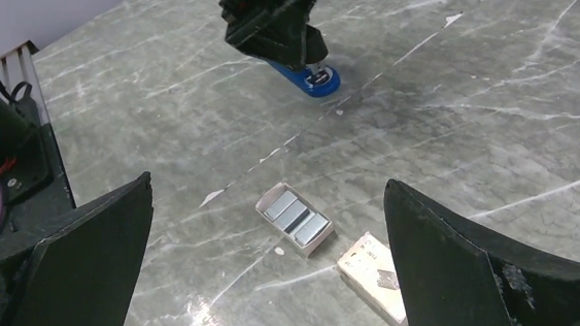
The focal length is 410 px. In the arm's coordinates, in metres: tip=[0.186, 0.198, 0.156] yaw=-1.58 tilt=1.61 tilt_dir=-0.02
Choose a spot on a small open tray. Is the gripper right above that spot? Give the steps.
Small open tray: pixel (295, 218)
Spot straight below the gripper: (350, 324)
Offset right in the picture ≈ -0.032 m
Offset up in the picture ≈ 0.075 m
Picture right, in the arm's axes = (cos(yaw), sin(yaw)) = (cos(-1.58), sin(-1.58)) = (-0.009, -1.000)
Picture up, in the arm's axes = (-sin(yaw), cos(yaw)) = (1.000, -0.009)
Move = offset right × picture right + offset up × picture up = -0.032 × (-0.009, -1.000) + 0.075 × (1.000, -0.009) = (0.075, 0.031) m
Goal = tip + move = (0.186, 0.198) + (0.075, 0.031) = (0.261, 0.229) m
Distance to move = √(0.075² + 0.031²) = 0.081 m
Lined up (within 0.02 m)? 0.081 ≥ 0.02, so no
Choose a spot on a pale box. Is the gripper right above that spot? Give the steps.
Pale box: pixel (376, 280)
Spot straight below the gripper: (350, 324)
Offset right in the picture ≈ 0.022 m
Offset up in the picture ≈ 0.019 m
Picture right, in the arm's axes = (cos(yaw), sin(yaw)) = (cos(-1.58), sin(-1.58)) = (-0.009, -1.000)
Picture up, in the arm's axes = (-sin(yaw), cos(yaw)) = (1.000, -0.009)
Move = offset right × picture right + offset up × picture up = 0.022 × (-0.009, -1.000) + 0.019 × (1.000, -0.009) = (0.019, -0.022) m
Goal = tip + move = (0.186, 0.198) + (0.019, -0.022) = (0.205, 0.176) m
Distance to move = √(0.019² + (-0.022)²) = 0.029 m
Lined up (within 0.02 m)? 0.029 ≥ 0.02, so no
